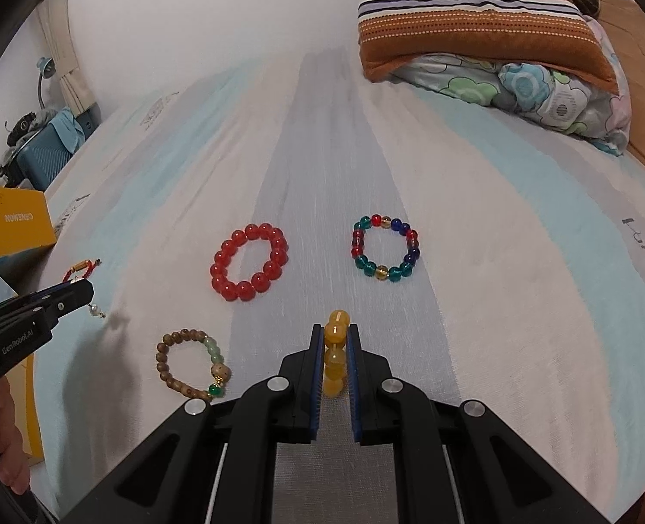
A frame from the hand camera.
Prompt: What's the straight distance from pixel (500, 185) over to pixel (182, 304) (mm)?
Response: 356

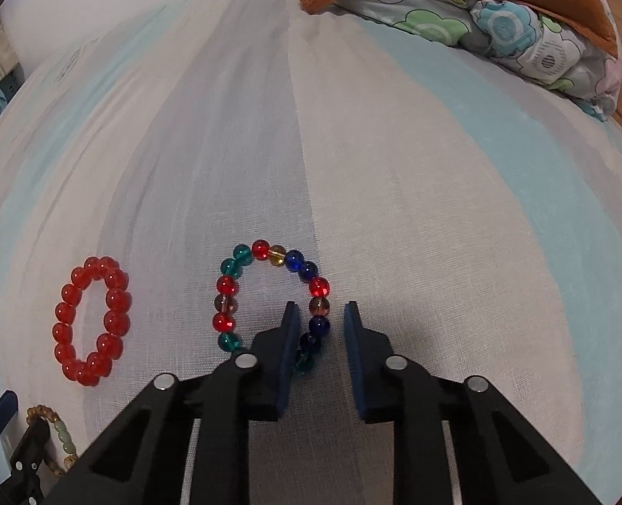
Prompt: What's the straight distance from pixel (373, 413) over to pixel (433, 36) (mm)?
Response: 583

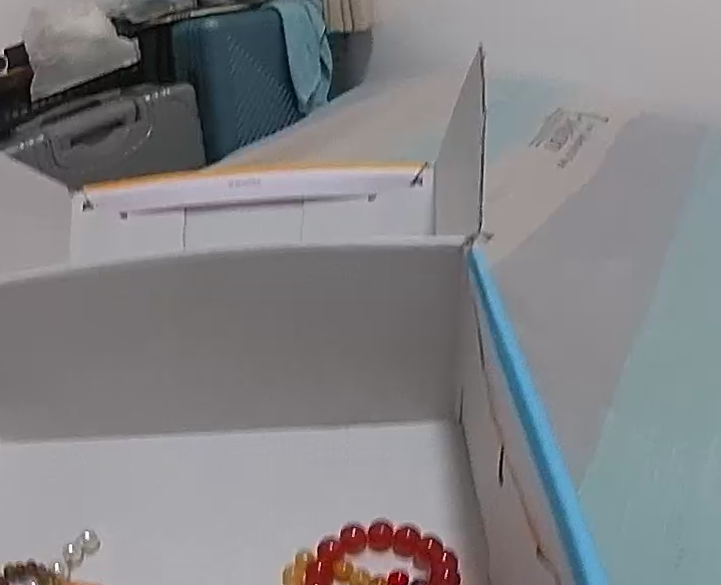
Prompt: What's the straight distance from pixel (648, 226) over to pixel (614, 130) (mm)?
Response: 415

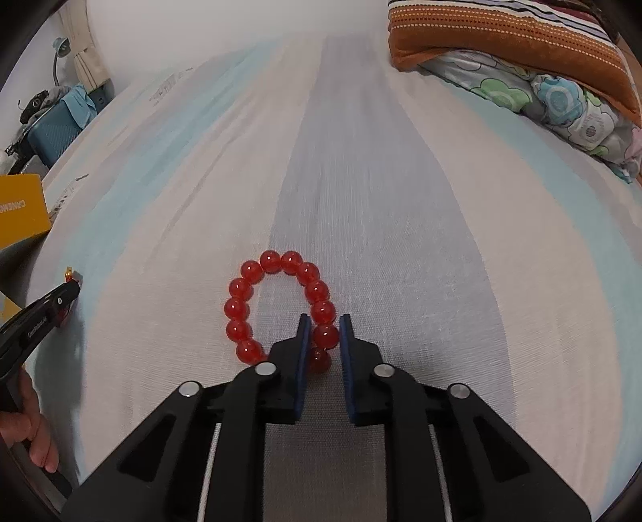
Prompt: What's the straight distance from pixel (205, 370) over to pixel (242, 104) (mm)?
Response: 416

